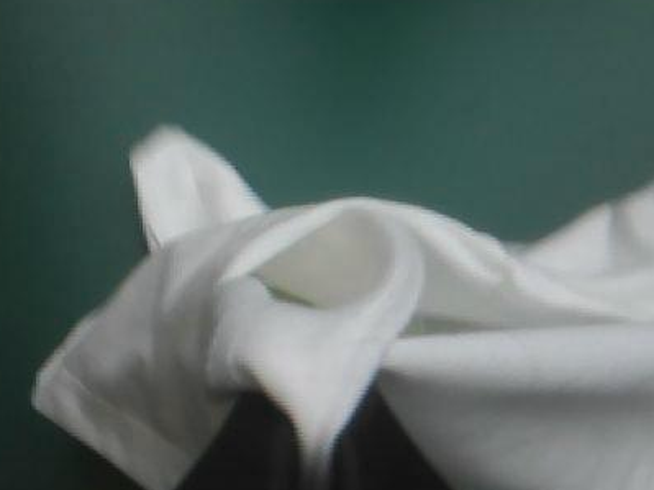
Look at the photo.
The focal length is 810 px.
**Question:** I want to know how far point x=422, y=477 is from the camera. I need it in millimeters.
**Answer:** 85 mm

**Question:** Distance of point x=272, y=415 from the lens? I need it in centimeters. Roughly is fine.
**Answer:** 10 cm

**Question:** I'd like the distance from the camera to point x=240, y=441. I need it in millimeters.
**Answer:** 91 mm

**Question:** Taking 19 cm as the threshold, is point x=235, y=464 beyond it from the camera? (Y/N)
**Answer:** N

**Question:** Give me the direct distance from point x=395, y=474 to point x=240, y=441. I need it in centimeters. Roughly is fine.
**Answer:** 2 cm

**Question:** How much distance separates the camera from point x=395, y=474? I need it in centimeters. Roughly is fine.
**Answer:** 9 cm

